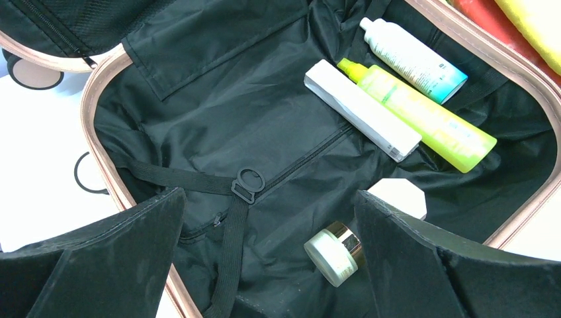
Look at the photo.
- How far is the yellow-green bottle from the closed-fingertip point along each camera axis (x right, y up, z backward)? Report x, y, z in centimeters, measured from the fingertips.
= 20.2, 4.4, -16.9
